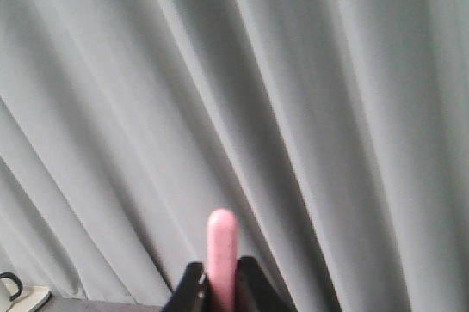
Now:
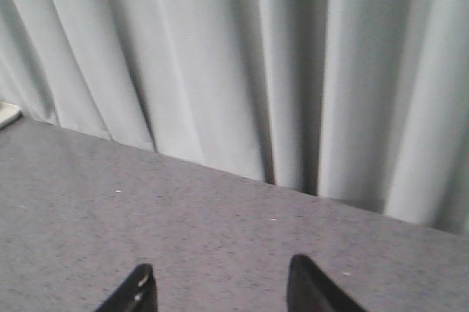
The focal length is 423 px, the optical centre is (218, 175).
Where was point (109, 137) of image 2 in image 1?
[134, 301]
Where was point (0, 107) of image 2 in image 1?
[31, 291]
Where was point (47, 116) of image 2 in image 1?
[75, 292]
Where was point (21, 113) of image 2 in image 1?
[50, 294]
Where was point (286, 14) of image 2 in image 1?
[265, 168]
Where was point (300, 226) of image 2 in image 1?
out of view
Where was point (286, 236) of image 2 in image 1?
out of view
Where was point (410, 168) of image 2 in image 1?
[421, 280]
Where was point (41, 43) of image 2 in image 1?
[63, 229]
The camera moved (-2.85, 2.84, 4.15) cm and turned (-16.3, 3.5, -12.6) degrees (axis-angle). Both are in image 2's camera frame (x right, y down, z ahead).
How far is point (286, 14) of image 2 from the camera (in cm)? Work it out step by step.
In image 1: (265, 168)
Lens distortion: small
With the camera's turn undone = (265, 168) rotated by (16.3, -3.5, 12.6) degrees = (254, 53)
Shift in y = 53 − 14 = 39 px
Pixels from centre = 53 − 175 = -122 px
Depth = (focal length × move down − pixels from centre × move ahead) / shift = (423 × 2.84 − (-122) × 4.15) / 39 = (1201.32 − (-506.3)) / 39 = 1707.62 / 39 = 43.8 cm
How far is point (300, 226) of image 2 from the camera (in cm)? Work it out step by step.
In image 1: out of view, so can't triangulate
Estimated depth ≈ 50.5 cm
